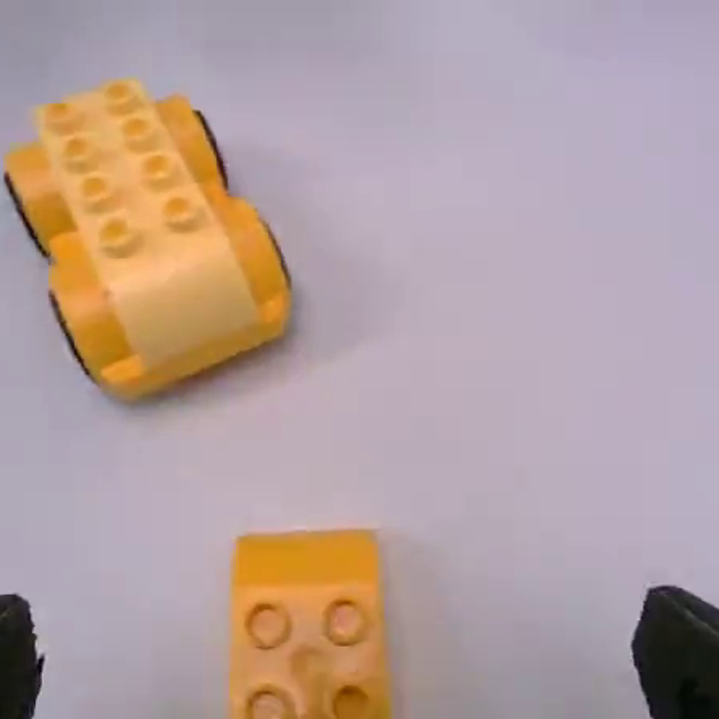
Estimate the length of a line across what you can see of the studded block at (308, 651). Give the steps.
Real size ≈ 3.1 cm
Edge pixels: (230, 651), (386, 651)
Apparent size = 386 - 230 = 156 px
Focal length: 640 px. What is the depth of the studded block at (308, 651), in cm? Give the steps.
Depth = focal length · real size / apparent size = 640 · 3.1 / 156 = 12.7 cm
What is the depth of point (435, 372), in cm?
18.1
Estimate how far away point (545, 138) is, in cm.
22.5
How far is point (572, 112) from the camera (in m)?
0.232
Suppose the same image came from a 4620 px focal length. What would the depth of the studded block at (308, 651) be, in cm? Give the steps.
Depth = focal length · real size / apparent size = 4620 · 3.1 / 156 = 91.8 cm
